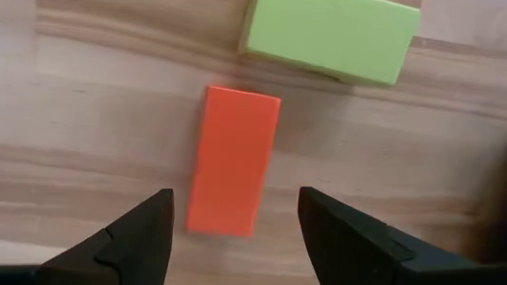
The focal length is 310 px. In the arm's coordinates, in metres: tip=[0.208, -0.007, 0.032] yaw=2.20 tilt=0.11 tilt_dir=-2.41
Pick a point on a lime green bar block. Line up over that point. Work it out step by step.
Lime green bar block: pixel (329, 28)
Going straight down, the gripper lands at: (236, 180)
Gap right in the image ≈ 0.033 m
Gap up in the image ≈ 0.059 m
Image right, in the arm's axes = (cos(yaw), sin(yaw)) = (cos(2.20), sin(2.20)) = (-0.589, 0.808)
Image up, in the arm's axes = (-sin(yaw), cos(yaw)) = (-0.808, -0.589)
Move = gap right · image right + gap up · image up = 0.033 · (-0.589, 0.808) + 0.059 · (-0.808, -0.589) = (-0.067, -0.008) m
Goal = tip + move = (0.208, -0.007) + (-0.067, -0.008) = (0.141, -0.015) m
Length of the move = √((-0.067)² + (-0.008)²) = 0.067 m
Lined up already (within 0.02 m)? 0.067 ≥ 0.02, so no
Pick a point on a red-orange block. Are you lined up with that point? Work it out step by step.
Red-orange block: pixel (241, 113)
Going straight down, the gripper lands at: (236, 180)
Gap right in the image ≈ 0.001 m
Gap up in the image ≈ 0.027 m
Image right, in the arm's axes = (cos(yaw), sin(yaw)) = (cos(2.20), sin(2.20)) = (-0.589, 0.808)
Image up, in the arm's axes = (-sin(yaw), cos(yaw)) = (-0.808, -0.589)
Move = gap right · image right + gap up · image up = 0.001 · (-0.589, 0.808) + 0.027 · (-0.808, -0.589) = (-0.022, -0.015) m
Goal = tip + move = (0.208, -0.007) + (-0.022, -0.015) = (0.186, -0.022) m
Length of the move = √((-0.022)² + (-0.015)²) = 0.027 m
Lined up (within 0.02 m)? 0.027 ≥ 0.02, so no
